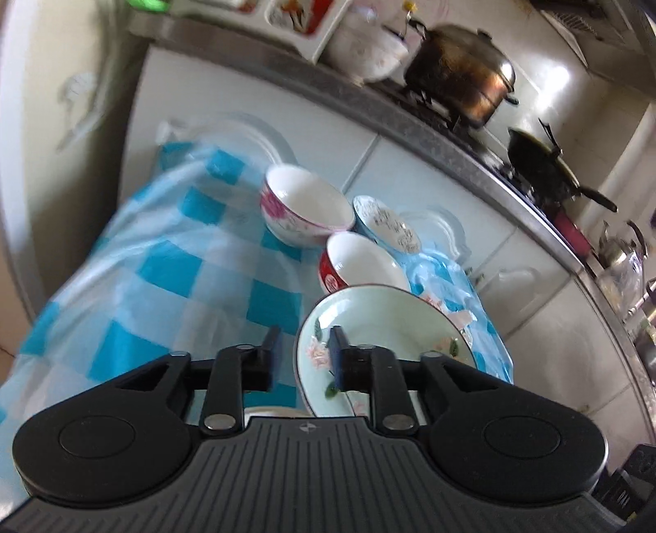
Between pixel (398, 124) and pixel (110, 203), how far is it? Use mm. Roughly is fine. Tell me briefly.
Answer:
Around 608 mm.
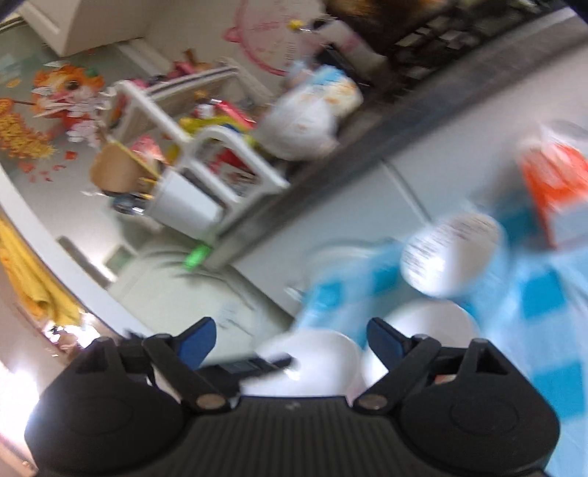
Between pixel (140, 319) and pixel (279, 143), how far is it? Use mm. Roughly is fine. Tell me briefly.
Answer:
Around 412 mm.
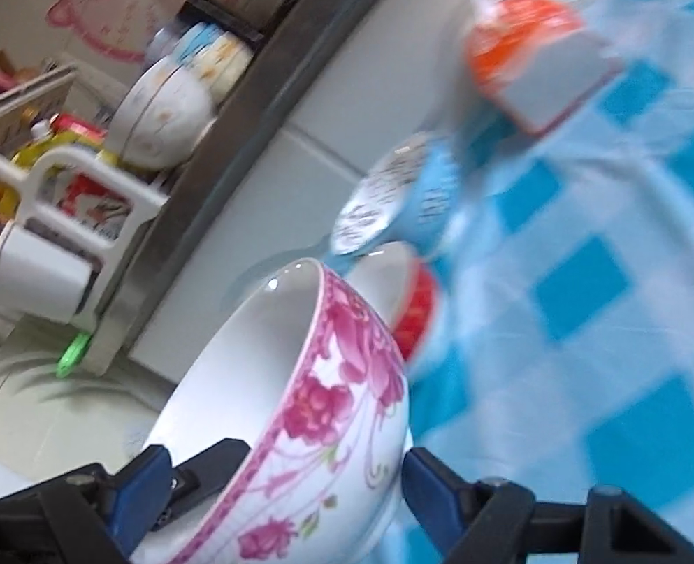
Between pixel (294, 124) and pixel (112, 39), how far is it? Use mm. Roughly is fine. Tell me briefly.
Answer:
Around 632 mm.
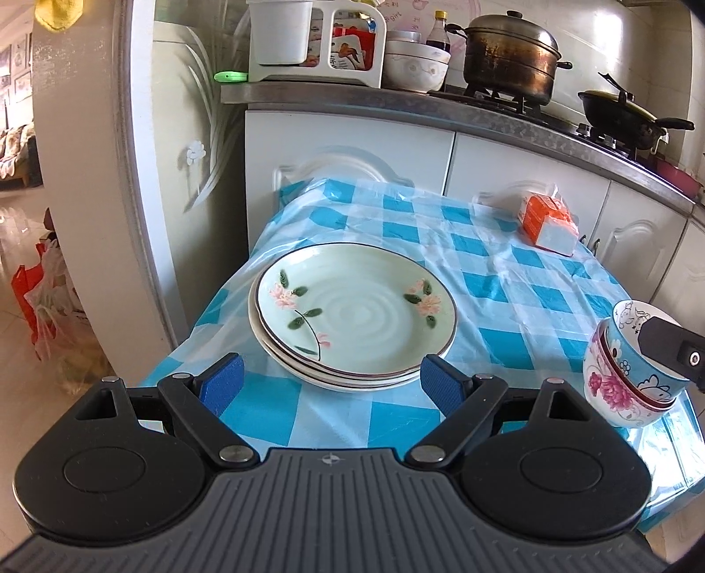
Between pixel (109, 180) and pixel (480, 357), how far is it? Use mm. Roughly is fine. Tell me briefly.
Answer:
Around 510 mm.
